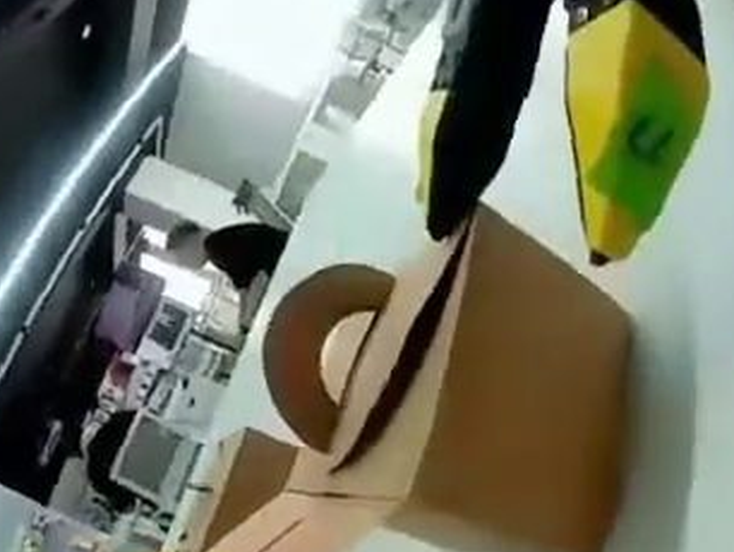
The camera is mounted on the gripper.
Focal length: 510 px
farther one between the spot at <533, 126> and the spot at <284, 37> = the spot at <284, 37>
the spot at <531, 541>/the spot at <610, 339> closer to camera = the spot at <531, 541>
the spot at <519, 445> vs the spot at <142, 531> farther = the spot at <142, 531>
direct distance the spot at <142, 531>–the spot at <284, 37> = 450 cm
